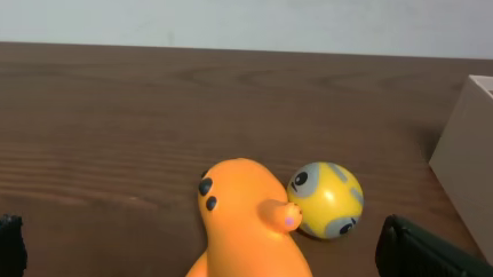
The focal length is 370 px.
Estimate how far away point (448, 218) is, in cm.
31.8
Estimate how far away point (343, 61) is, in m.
0.59
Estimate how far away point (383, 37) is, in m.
0.60
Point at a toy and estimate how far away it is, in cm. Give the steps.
Pixel: (324, 187)
Opposite edges: (312, 162), (341, 234)
Size in pixels = sqrt((341 - 312)**2 + (234 - 162)**2) = 78 px
Actual size ~ 5.8 cm
Distance from the camera = focal length * actual size / size in pixels = 370 * 5.8 / 78 = 27.5 cm
